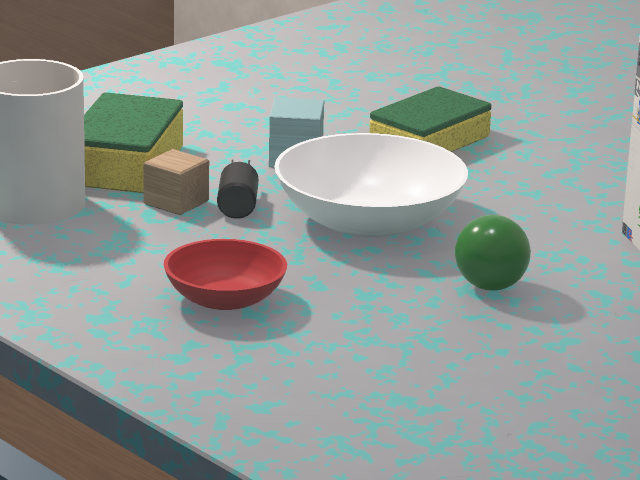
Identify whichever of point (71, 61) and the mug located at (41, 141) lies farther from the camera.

point (71, 61)

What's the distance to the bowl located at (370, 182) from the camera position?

1.75 m

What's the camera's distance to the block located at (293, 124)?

1.78 m

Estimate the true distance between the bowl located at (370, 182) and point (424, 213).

0.11 m

